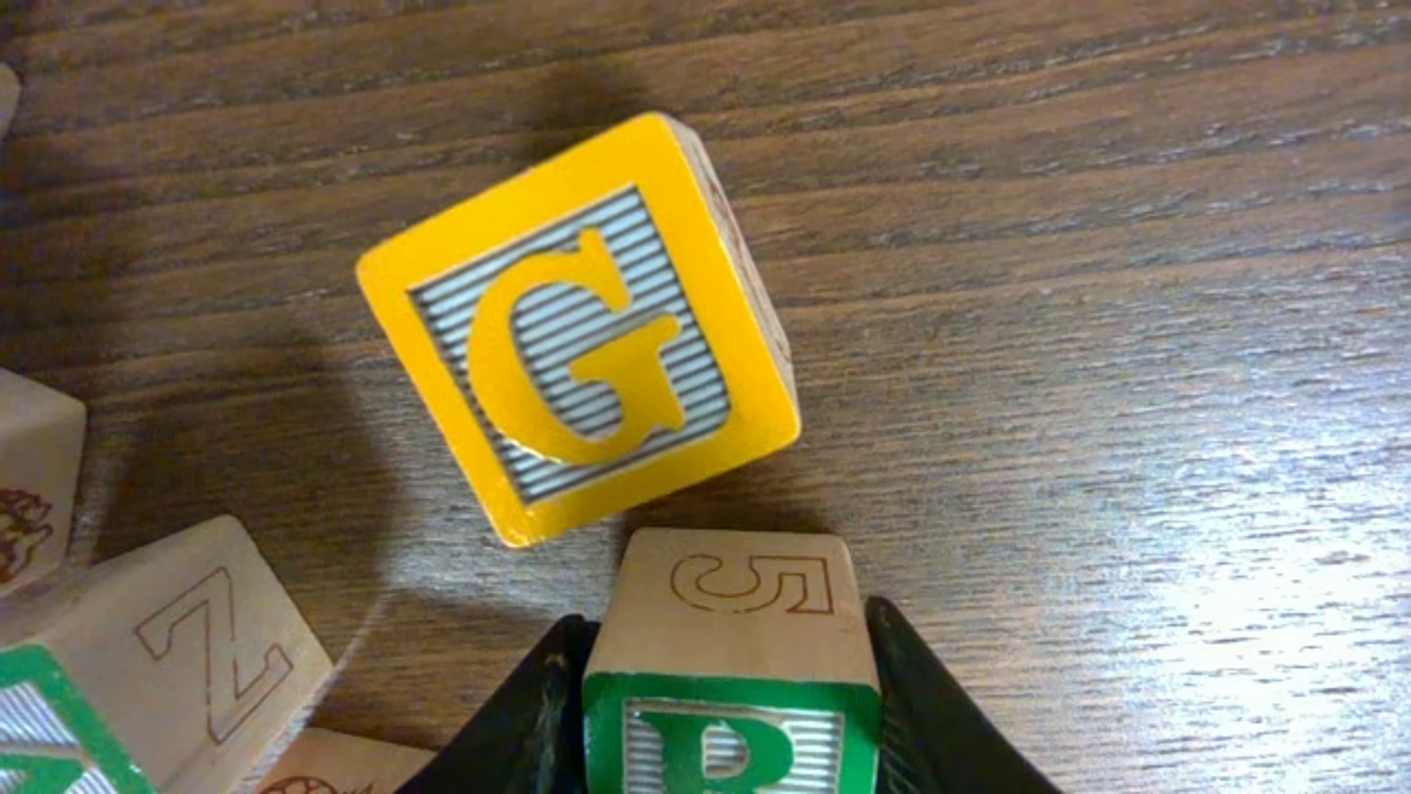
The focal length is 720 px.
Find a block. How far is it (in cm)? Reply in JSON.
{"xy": [569, 301], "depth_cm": 6.1}
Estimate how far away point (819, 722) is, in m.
0.071
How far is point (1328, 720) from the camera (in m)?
0.102
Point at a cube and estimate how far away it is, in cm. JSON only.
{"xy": [40, 415], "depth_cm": 9.7}
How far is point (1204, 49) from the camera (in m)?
0.079
